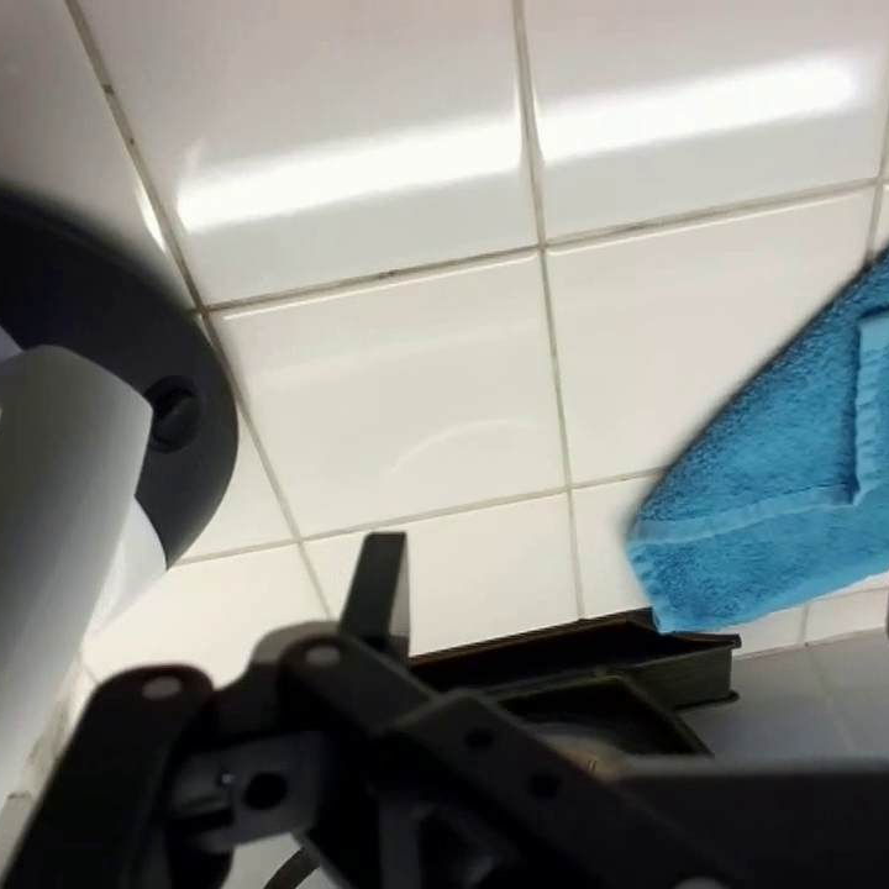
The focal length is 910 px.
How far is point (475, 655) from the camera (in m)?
0.43
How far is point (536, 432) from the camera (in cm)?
34.7
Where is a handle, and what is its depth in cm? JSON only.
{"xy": [1, 543], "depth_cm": 17.3}
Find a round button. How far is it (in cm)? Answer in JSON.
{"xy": [174, 415], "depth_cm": 27.7}
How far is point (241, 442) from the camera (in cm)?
33.3
